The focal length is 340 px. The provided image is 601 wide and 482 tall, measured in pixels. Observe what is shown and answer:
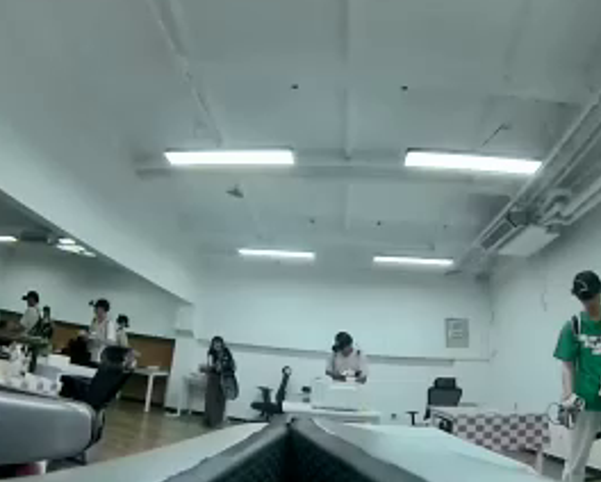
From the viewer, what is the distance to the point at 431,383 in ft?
18.202

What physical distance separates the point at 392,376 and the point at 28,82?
21.807 ft

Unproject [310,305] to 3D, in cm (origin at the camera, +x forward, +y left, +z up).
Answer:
(621.9, -18.9, -119.2)

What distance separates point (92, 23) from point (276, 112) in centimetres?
194.9

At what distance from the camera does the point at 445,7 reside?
2.306 m

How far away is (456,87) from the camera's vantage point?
2.973 m

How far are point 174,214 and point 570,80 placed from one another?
17.300 feet

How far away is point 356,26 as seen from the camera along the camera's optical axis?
254.7 cm

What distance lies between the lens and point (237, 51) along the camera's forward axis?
281.3 cm

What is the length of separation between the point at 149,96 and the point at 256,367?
470.1 cm

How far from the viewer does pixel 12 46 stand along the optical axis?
252.6 cm

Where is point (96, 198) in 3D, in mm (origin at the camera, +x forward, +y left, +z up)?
(3875, 2522, 536)

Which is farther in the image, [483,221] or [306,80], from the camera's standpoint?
[483,221]

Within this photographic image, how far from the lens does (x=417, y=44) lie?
262.9 centimetres

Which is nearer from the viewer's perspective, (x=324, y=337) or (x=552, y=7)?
(x=552, y=7)

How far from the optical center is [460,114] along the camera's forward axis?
3247 millimetres

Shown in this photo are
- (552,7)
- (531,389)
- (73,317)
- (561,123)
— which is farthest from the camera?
(73,317)

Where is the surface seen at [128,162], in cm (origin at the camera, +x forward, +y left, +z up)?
(418.9, 225.6, 104.7)

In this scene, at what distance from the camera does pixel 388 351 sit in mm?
5816

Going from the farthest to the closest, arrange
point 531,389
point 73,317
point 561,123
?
point 73,317
point 531,389
point 561,123

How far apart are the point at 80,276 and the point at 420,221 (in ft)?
20.305

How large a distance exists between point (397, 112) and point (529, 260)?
10.632ft

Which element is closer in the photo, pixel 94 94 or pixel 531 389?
pixel 94 94
